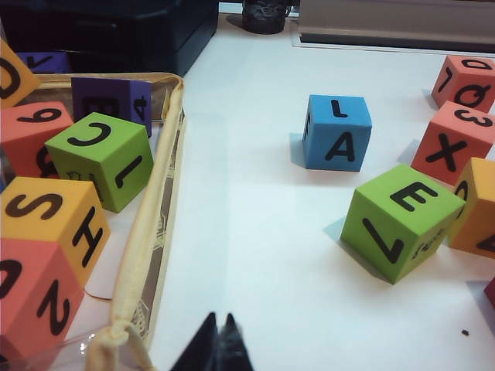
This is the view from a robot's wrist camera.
If you stood opposite the camera facing the lens, which side is the blue block @ (337, 129) on, right or left? Answer: Left.
If I'm facing the camera, should I look to my right or left of the blue block @ (337, 129) to find the purple block @ (121, 98)? Answer: Right.
